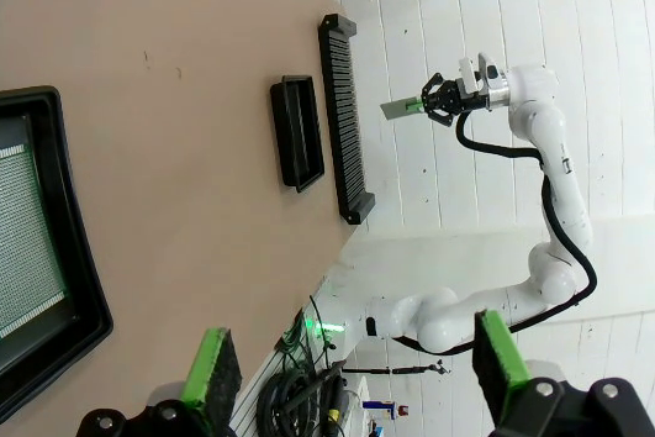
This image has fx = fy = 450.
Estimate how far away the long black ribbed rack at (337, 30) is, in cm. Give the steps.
True size ≈ 47.9 cm
Opposite edges: (335, 13), (358, 223)
Apparent size = √((358 − 335)² + (223 − 13)²) = 211 px
Distance from the camera = focal length × true size / apparent size = 450 × 47.9 / 211 = 102.2 cm
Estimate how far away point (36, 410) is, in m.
0.230
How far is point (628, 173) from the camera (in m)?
1.882
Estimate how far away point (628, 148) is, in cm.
186.0
